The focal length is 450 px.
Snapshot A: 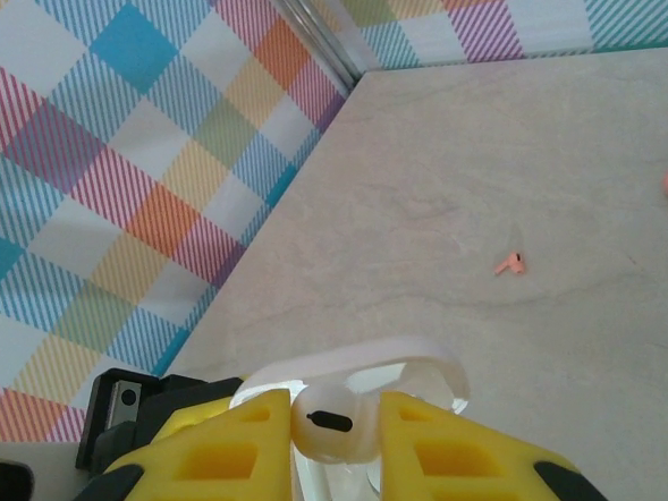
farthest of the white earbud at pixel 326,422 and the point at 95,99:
The point at 95,99.
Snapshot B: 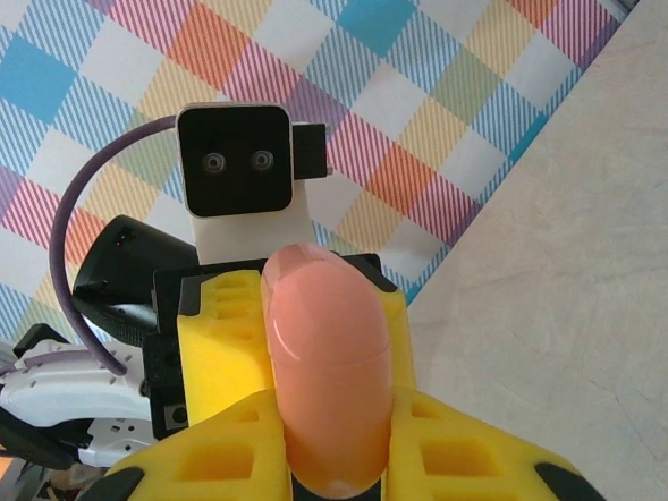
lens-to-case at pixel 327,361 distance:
7.2cm.
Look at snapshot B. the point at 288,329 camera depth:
7.4cm.
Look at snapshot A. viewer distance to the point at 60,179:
58.3cm.
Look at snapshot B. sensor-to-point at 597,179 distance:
51.2cm.
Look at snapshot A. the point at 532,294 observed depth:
41.7cm.
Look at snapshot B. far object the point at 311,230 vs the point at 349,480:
The point at 311,230.
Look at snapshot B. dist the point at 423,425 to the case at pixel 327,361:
2.0cm.
